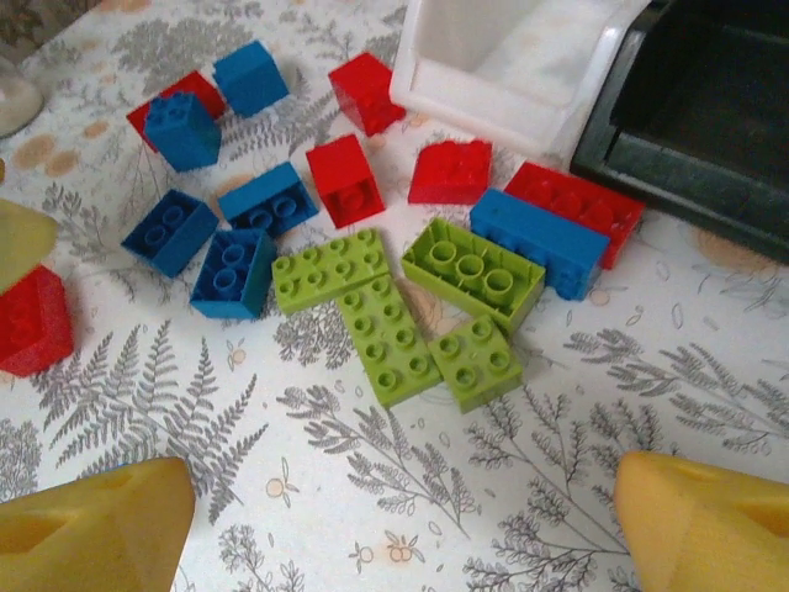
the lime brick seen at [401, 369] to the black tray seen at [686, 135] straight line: 8.1 in
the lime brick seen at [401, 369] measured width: 1.2 in
